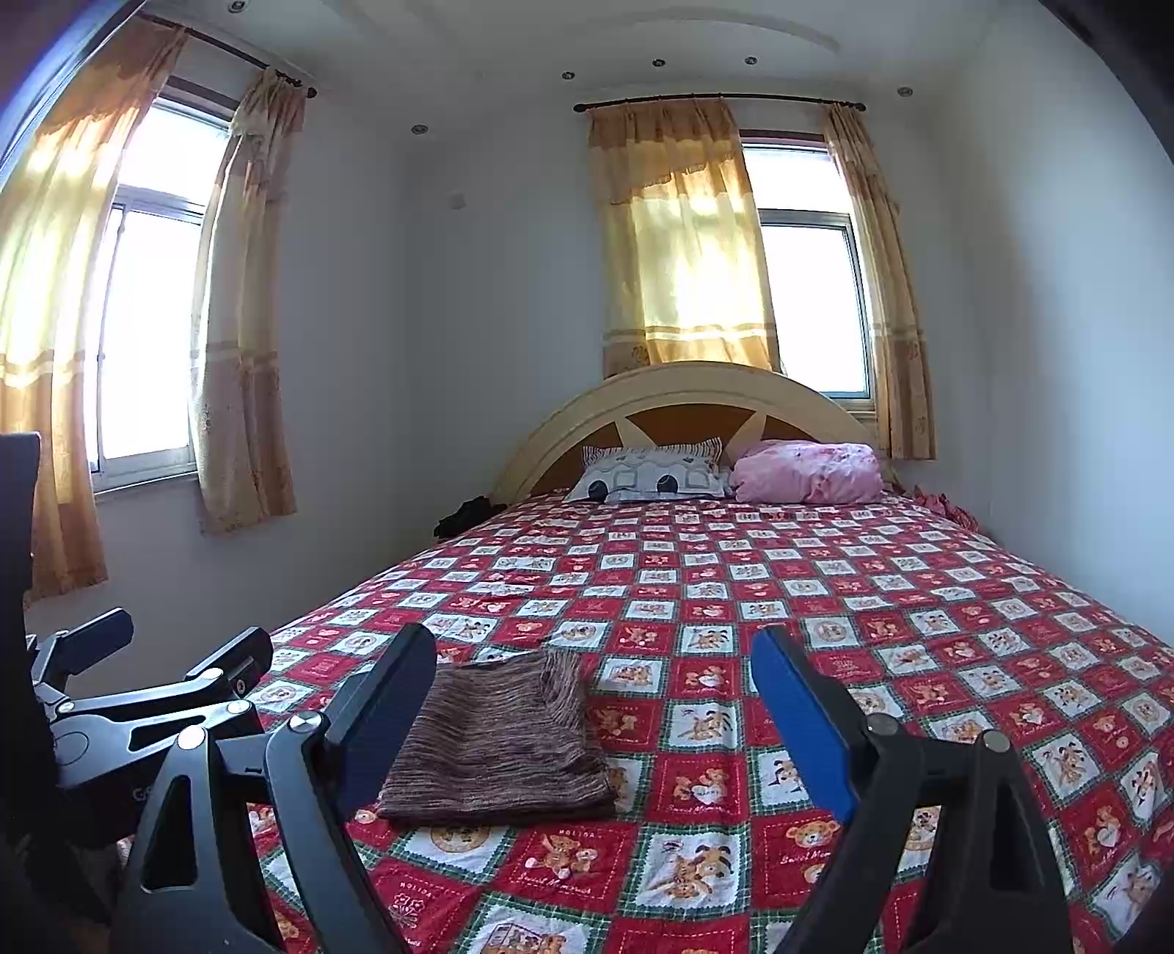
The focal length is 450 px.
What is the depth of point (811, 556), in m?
0.89
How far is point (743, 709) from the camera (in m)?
0.44
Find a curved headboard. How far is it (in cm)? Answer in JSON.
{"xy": [682, 402], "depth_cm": 188.2}
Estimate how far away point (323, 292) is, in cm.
152.6
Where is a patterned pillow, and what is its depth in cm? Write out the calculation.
Position in the image: (650, 472)
Endpoints: (582, 476), (715, 472)
Size in the image = √((715 − 582)² + (476 − 472)²) = 133 px
True size ≈ 52.0 cm
Depth = focal length × true size / size in the image = 450 × 52.0 / 133 = 175.9 cm
